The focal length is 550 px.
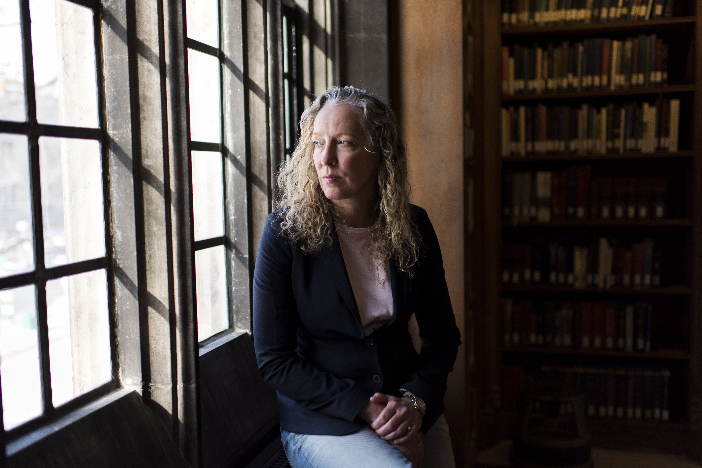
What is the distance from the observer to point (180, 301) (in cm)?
138

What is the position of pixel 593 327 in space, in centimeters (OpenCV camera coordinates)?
(153, 59, 343)

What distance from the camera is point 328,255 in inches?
55.4

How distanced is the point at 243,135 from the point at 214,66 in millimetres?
235

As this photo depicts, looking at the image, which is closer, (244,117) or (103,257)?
(103,257)

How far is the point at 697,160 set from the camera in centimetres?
315

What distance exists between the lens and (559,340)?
349cm

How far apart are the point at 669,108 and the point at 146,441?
10.8 ft

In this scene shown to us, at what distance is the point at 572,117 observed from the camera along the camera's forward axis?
3.37m

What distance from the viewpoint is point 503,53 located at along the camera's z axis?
3389 millimetres

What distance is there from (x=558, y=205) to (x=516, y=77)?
0.85 meters

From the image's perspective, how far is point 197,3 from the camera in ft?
5.56

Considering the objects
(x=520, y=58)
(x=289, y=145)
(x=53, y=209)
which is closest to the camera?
(x=53, y=209)

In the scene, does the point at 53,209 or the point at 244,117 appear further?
the point at 244,117

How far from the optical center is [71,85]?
128 centimetres

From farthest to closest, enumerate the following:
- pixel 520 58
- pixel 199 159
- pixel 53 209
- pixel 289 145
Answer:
pixel 520 58, pixel 289 145, pixel 199 159, pixel 53 209

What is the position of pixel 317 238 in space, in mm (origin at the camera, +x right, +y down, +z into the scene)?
(-85, 13, 1401)

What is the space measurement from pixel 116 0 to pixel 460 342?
1288 millimetres

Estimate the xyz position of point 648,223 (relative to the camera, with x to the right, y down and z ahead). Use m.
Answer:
(1.79, -0.06, 3.28)

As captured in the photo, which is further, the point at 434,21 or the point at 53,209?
the point at 434,21

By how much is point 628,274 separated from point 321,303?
266 cm

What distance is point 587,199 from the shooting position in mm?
3393

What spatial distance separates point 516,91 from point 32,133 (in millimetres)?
2944
